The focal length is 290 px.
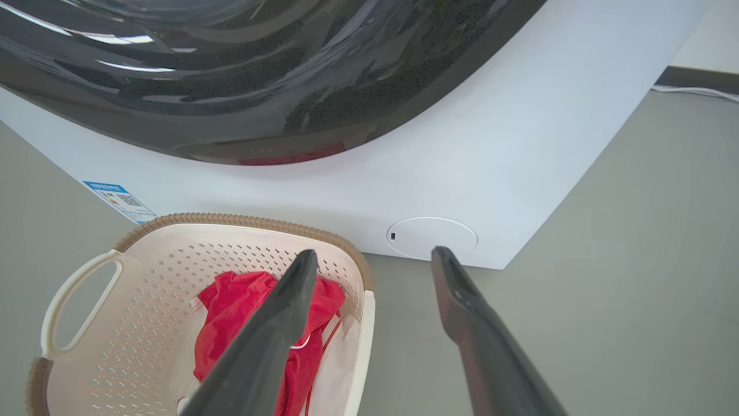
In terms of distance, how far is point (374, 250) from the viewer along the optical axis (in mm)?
393

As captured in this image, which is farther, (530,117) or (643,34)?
(530,117)

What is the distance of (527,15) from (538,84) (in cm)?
4.3

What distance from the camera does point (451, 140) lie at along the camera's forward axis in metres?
0.212

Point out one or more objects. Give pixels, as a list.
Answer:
- basket (243, 219)

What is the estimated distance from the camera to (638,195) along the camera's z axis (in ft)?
1.447

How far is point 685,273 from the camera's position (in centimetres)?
37.2

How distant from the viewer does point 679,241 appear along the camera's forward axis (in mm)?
397

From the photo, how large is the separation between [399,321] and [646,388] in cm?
29.5

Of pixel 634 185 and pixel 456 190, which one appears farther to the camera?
pixel 634 185

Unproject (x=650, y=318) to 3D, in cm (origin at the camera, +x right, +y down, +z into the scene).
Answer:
(36.2, 14.1, 34.7)

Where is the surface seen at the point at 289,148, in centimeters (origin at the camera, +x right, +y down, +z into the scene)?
(-5.9, -4.6, 21.4)

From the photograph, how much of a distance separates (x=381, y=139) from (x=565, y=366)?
34.4cm

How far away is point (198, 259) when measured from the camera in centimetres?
34.6

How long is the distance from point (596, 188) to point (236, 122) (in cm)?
53.0

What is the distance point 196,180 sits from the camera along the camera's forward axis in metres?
0.321

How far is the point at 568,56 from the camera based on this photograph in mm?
149

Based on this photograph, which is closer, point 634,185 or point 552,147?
point 552,147
